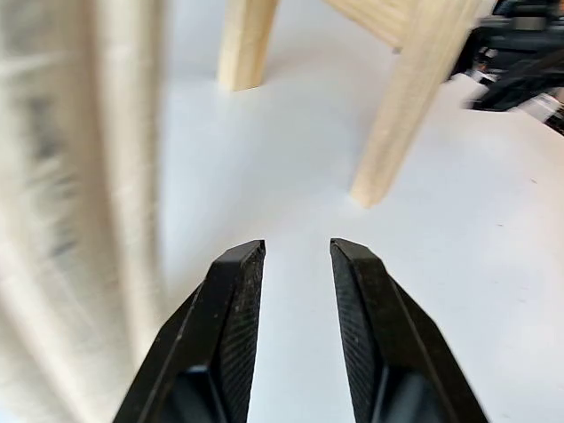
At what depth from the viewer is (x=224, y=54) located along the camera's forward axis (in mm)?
284

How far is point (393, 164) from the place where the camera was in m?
0.209

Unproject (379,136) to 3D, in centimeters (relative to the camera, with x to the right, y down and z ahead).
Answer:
(7.2, -5.5, 20.1)

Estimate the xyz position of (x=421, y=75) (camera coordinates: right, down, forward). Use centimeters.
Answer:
(8.6, -8.3, 17.1)

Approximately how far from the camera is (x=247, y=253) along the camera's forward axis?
3.09 inches

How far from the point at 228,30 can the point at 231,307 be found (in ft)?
0.946

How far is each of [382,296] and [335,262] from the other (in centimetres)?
2.8

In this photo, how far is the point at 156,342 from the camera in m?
0.059

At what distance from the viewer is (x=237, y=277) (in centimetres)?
6.8

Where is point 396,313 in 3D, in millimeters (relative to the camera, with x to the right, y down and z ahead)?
(26, 23, 60)

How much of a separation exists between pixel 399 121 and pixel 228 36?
0.624 ft

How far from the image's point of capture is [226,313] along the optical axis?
59 millimetres

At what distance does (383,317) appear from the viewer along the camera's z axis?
59mm

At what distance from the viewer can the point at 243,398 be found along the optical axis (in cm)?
6.7

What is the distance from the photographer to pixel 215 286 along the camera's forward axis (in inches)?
2.57
